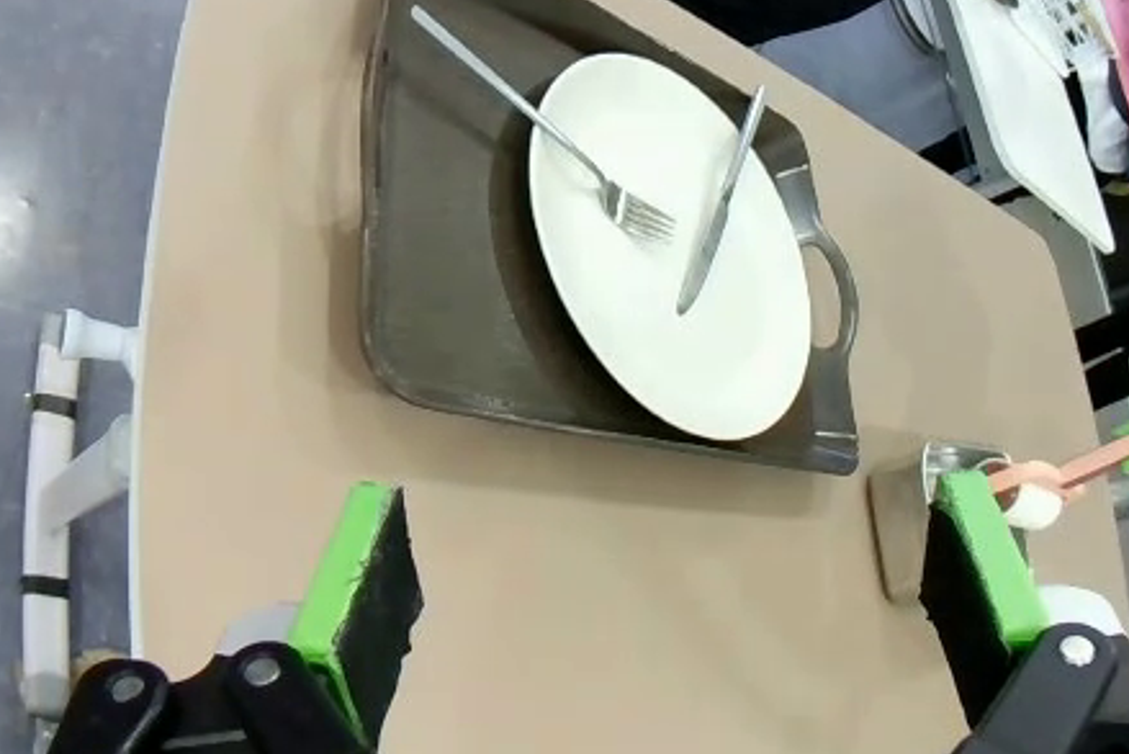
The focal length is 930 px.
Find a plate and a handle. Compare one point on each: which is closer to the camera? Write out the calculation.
Plate: pixel (718, 369), depth ≈ 56.8 cm
Handle: pixel (448, 42), depth ≈ 48.3 cm
Comparison: 48.3 < 56.8
Closer: handle
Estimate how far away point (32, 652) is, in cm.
80.4
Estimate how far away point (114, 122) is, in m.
1.151
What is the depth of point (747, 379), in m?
0.580
